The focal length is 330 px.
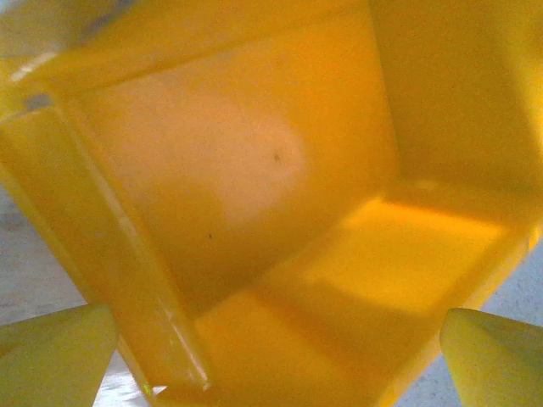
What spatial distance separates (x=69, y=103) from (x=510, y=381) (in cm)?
13.3

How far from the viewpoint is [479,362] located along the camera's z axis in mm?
76

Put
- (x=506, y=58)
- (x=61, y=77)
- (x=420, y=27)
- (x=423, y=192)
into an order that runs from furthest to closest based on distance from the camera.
(x=423, y=192) > (x=420, y=27) > (x=506, y=58) > (x=61, y=77)

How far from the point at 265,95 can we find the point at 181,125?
39 mm

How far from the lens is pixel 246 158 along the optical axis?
14.0 centimetres

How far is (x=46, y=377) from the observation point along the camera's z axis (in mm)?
68

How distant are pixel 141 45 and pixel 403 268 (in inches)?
5.06

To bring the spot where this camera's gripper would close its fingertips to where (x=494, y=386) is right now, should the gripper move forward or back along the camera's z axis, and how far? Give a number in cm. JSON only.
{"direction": "back", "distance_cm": 2.2}

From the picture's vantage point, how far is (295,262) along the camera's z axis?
6.21 inches

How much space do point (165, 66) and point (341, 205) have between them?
0.105 meters

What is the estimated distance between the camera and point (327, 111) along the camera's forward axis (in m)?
0.158

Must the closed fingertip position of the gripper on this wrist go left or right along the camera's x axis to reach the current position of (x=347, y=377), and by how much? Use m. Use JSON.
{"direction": "right", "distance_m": 0.022}

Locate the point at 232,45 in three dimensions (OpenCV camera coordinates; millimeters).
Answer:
(-15, -61, 128)

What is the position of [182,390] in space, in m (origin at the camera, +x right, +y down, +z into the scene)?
(-0.028, 0.060, 0.105)

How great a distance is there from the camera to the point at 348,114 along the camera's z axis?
0.165m

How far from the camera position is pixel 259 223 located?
14.8cm

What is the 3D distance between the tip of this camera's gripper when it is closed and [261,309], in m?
0.046

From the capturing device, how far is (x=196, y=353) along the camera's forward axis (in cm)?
10.8

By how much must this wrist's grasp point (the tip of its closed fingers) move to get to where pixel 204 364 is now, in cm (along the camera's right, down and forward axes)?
(-2.3, 2.0, 1.6)

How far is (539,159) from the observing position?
0.432 ft

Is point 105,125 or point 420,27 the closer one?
point 105,125

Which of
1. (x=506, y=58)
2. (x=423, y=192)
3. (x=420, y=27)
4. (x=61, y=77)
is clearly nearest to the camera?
(x=61, y=77)

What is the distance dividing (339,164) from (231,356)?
102 mm

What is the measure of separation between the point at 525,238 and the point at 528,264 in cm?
24.6

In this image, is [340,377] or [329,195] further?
[329,195]

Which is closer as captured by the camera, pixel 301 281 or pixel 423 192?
pixel 301 281

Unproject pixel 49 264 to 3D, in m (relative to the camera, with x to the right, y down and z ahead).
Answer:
(-0.076, 0.021, 0.112)
